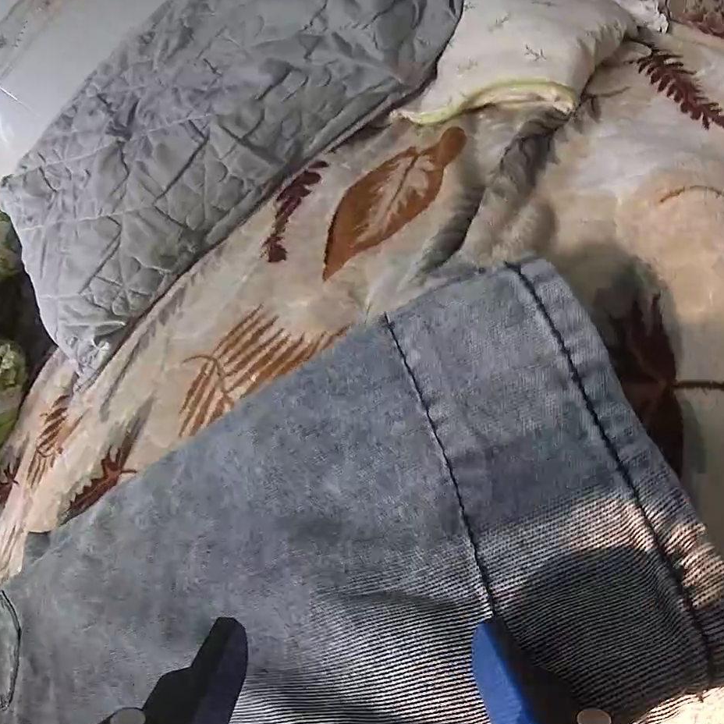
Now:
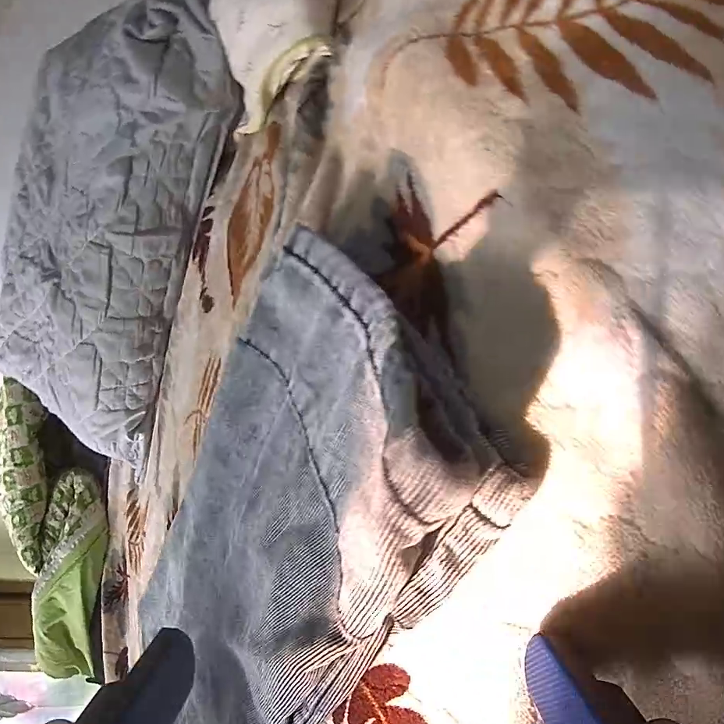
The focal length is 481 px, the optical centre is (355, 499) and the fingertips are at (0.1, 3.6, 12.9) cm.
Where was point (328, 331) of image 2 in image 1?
[534, 391]
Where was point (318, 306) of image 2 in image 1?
[527, 350]
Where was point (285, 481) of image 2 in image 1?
[404, 531]
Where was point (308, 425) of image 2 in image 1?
[466, 483]
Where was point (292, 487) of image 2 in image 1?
[418, 545]
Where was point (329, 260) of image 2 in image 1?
[568, 313]
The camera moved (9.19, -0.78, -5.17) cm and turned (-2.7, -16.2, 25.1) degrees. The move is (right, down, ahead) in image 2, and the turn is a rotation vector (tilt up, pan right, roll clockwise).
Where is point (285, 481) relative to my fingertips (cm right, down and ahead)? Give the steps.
Match in image 1: (404, 531)
Lens distortion: small
With the camera's turn undone = (404, 531) rotated by (2.7, 16.2, -25.1) degrees = (550, 454)
Disparity in x = 550 - 285 = 265 px
Pixels from centre = 550 - 355 = 195 px
Depth = (focal length × move right - pixels from centre × move ahead) / disparity = (481 × 9.19 - 195 × (-5.17)) / 265 = (4420.39 - (-1008.15)) / 265 = 5428.54 / 265 = 20.5 cm
Right of the camera = (x - centre x) × depth / focal length = (285 - 355) × 20.5 / 481 = -3.0 cm
Down from the camera = (y - centre y) × depth / focal length = (481 - 499) × 20.5 / 481 = -0.8 cm
From the fingertips = (right, down, depth) - fingertips = (-3.0, -0.8, 20.5) - (0.1, 3.6, 12.9) = (-3.1, -4.4, 7.6) cm
Between the fingers? no
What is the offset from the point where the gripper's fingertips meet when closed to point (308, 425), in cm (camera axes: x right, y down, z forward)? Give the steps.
Match in image 1: (466, 483)
Lens distortion: small
With the camera's turn undone = (466, 483) rotated by (2.7, 16.2, -25.1) degrees = (594, 375)
Disparity in x = 594 - 308 = 286 px
Pixels from centre = 594 - 355 = 239 px
Depth = (focal length × move right - pixels from centre × move ahead) / disparity = (481 × 9.19 - 239 × (-5.17)) / 286 = (4420.39 - (-1235.63)) / 286 = 5656.02 / 286 = 19.8 cm
Right of the camera = (x - centre x) × depth / focal length = (308 - 355) × 19.8 / 481 = -1.9 cm
Down from the camera = (y - centre y) × depth / focal length = (425 - 499) × 19.8 / 481 = -3.0 cm
From the fingertips = (right, down, depth) - fingertips = (-1.9, -3.0, 19.8) - (0.1, 3.6, 12.9) = (-2.0, -6.6, 6.9) cm
Between the fingers? no
